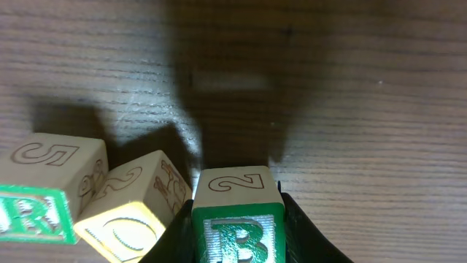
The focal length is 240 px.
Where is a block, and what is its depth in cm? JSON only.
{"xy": [55, 167], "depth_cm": 8.2}
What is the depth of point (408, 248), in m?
0.14
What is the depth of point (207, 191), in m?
0.09
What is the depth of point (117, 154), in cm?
10.4
